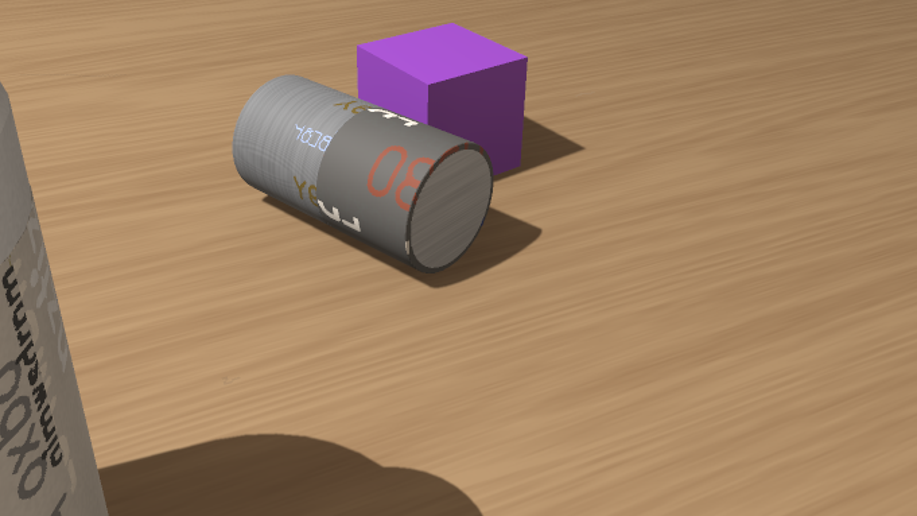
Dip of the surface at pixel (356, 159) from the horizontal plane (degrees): 47
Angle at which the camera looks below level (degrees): 34
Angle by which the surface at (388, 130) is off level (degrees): 10
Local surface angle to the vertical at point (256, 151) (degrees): 13
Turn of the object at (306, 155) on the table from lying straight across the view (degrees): 39
